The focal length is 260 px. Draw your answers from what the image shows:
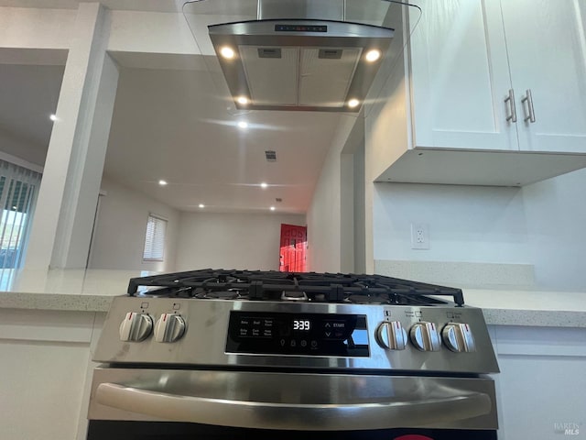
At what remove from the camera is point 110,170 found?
401 centimetres

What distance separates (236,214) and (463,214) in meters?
6.30

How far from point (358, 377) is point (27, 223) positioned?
15.4ft

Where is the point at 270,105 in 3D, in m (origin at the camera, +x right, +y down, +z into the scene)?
(-0.11, -0.55, 1.24)

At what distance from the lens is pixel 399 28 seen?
0.97m

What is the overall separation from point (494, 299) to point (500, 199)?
2.71 ft

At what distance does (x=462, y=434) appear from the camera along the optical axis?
455 millimetres

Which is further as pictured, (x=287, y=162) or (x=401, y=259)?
(x=287, y=162)

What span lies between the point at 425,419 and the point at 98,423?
56cm

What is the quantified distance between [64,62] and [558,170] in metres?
2.64

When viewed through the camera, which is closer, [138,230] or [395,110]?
[395,110]

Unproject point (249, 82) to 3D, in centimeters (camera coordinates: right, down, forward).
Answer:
(-18, -57, 108)

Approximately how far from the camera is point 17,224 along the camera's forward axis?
3.31m

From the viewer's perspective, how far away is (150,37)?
150 cm

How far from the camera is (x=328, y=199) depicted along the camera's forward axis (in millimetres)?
2869

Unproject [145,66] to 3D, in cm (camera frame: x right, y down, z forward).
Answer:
(-91, -95, 159)

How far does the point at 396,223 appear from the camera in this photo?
1297 mm

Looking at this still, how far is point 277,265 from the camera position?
6.97 m

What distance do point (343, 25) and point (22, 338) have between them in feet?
3.89

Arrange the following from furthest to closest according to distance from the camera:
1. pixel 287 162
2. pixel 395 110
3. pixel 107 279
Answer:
pixel 287 162
pixel 395 110
pixel 107 279

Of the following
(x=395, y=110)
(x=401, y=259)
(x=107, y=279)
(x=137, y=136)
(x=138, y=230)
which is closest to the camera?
(x=107, y=279)

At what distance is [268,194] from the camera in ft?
16.8

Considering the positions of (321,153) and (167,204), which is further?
(167,204)
